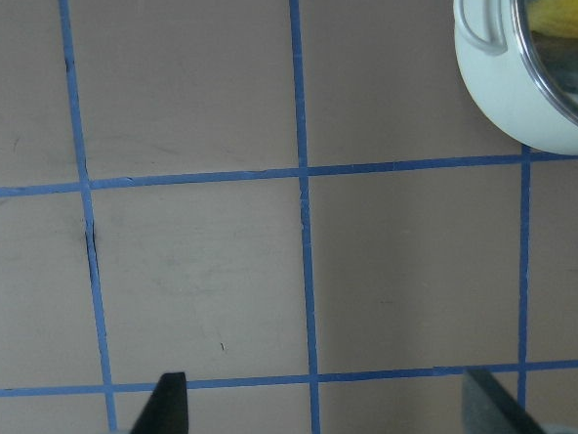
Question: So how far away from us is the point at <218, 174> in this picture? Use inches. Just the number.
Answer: 19.4

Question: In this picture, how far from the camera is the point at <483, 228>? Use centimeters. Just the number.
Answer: 49.7

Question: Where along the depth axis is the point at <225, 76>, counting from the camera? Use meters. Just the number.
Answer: 0.479

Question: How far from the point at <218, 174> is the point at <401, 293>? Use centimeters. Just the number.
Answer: 24.4

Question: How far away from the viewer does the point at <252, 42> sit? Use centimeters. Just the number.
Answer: 47.3

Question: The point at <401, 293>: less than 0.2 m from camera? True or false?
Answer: False

